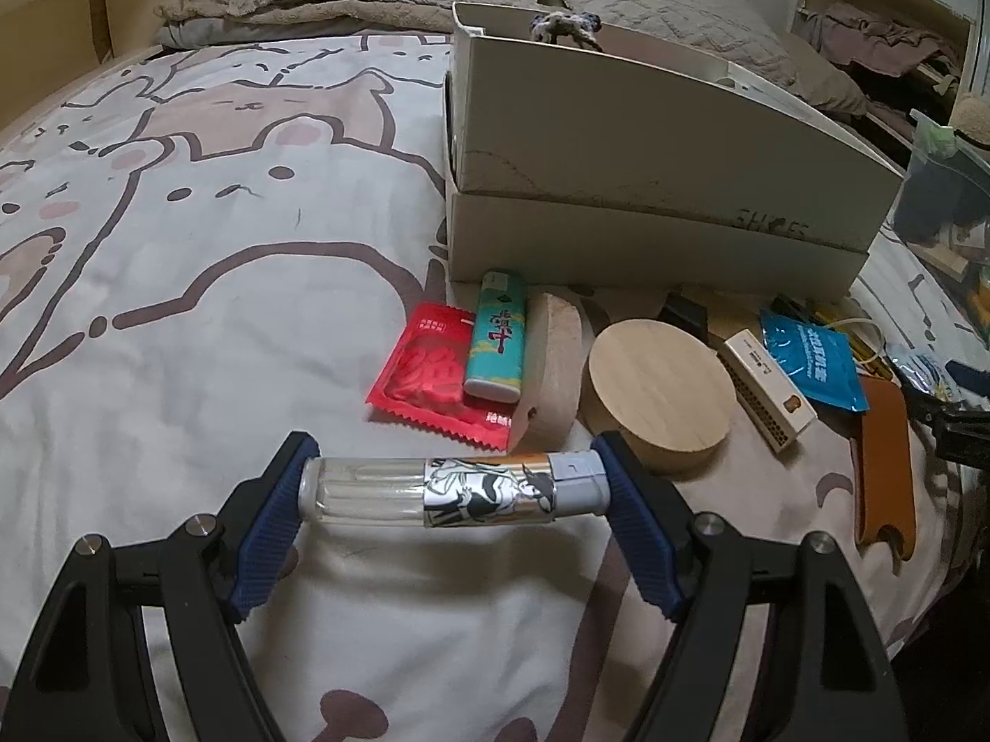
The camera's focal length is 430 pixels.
**Is the width of the teal lighter at [495, 362] small enough for fingers that open to 48 millimetres?
(A) No (B) Yes**
(B)

**left or right: which way does the beige cardboard box at [650, 125] go to reach the teal lighter at [495, 362]?
(A) right (B) left**
(B)

**From the viewpoint of the camera, is the red packet at [418, 387] to the right or left of the beige cardboard box at [650, 125]?
(A) left (B) right**
(A)

